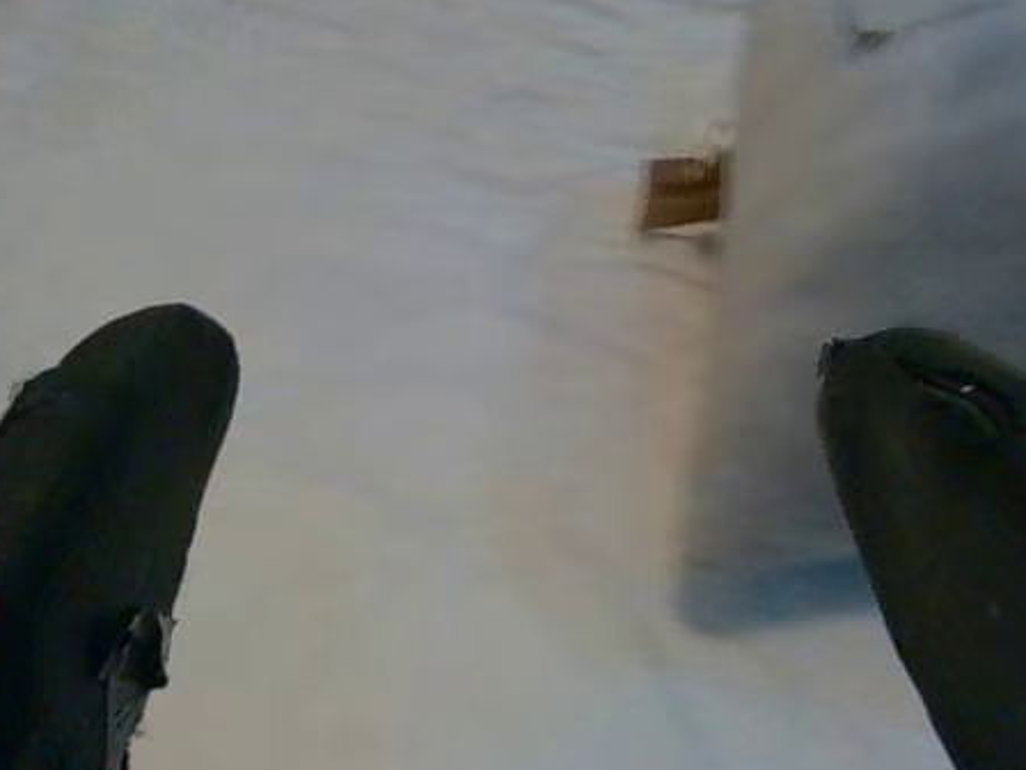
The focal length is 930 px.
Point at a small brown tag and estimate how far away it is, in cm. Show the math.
Location: (681, 191)
Edges: (684, 154), (684, 232)
Span in the image = 232 - 154 = 78 px
Real span ≈ 3.5 cm
Depth = focal length * real span / span in the image = 930 * 3.5 / 78 = 41.7 cm
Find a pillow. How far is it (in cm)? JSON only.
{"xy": [951, 131], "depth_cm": 24.0}
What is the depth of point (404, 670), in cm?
27.0
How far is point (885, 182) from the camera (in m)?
0.247
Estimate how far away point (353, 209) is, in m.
0.479
